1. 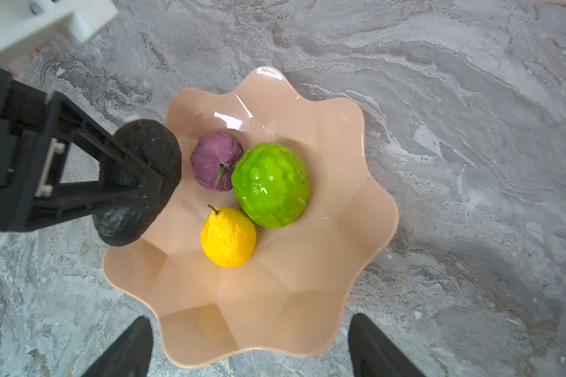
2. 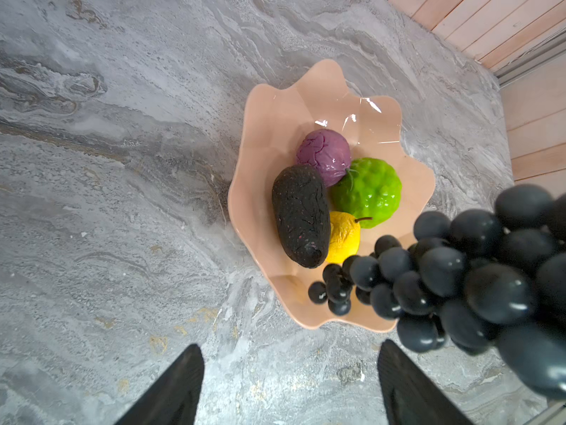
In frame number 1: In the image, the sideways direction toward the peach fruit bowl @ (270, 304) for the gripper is right.
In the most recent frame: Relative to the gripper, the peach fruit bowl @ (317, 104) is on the right.
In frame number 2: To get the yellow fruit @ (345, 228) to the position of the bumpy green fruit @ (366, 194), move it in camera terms 2.3 cm right, 3.2 cm up and 0.7 cm forward.
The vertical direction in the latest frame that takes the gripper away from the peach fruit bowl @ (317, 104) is down.
